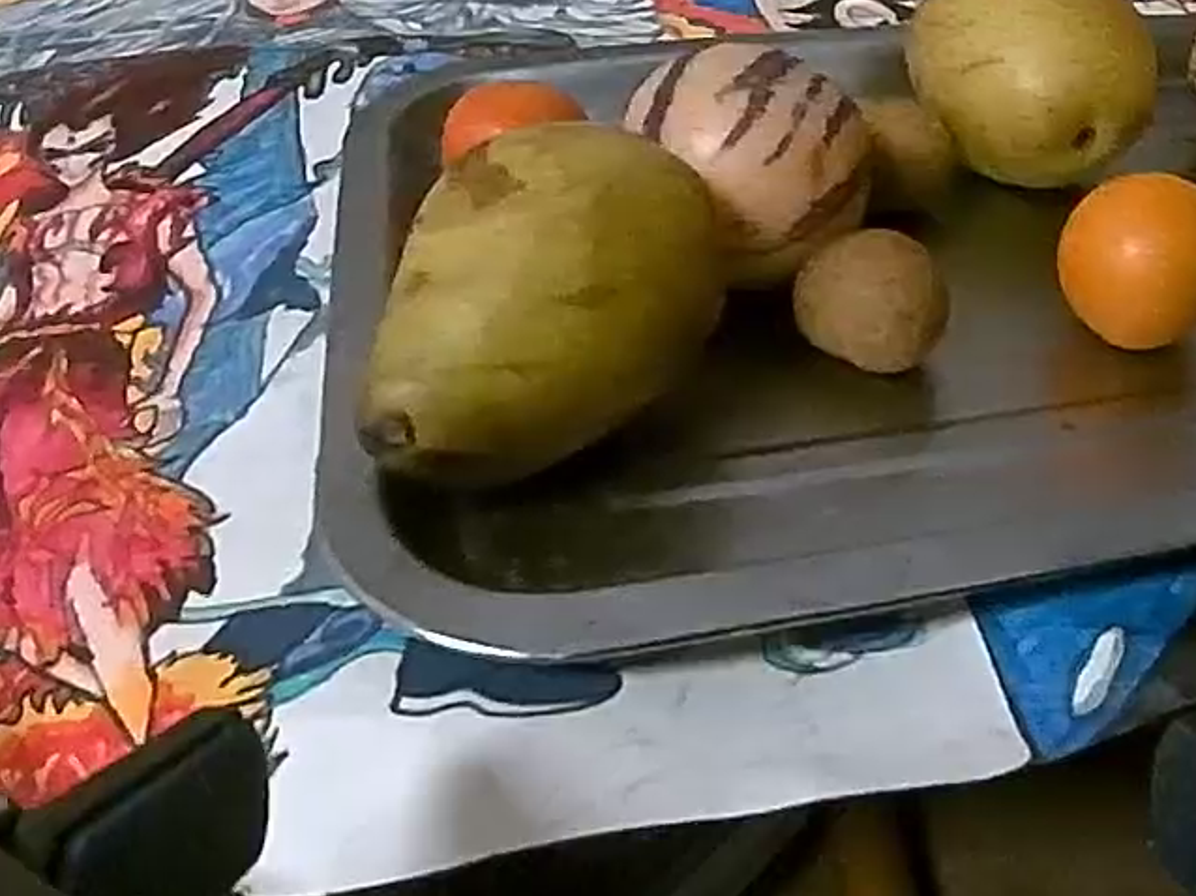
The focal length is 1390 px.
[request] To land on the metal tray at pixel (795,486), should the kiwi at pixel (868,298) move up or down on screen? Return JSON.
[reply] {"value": "down"}
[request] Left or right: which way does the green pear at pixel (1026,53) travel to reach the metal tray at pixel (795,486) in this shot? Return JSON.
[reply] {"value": "left"}
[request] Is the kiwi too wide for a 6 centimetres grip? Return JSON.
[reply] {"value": false}
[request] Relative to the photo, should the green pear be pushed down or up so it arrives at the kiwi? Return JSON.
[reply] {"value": "down"}
